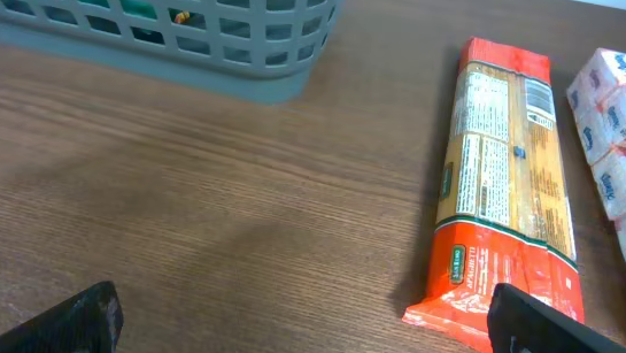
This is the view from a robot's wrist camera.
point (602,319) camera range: 9.1 in.
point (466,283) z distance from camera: 7.8 in.
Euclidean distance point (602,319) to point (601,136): 5.9 in.
